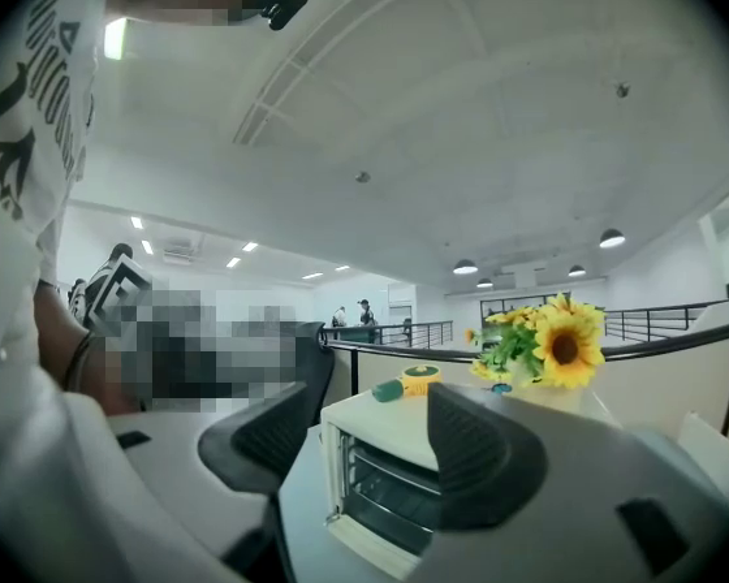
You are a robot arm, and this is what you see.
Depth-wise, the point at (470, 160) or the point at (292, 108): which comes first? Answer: point at (292, 108)
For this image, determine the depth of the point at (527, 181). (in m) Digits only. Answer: 2.57
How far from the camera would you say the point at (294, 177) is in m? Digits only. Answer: 2.54
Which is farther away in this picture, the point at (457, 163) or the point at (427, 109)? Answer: point at (457, 163)
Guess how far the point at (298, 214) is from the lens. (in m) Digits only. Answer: 2.63
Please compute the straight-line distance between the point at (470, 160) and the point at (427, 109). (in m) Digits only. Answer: 1.11
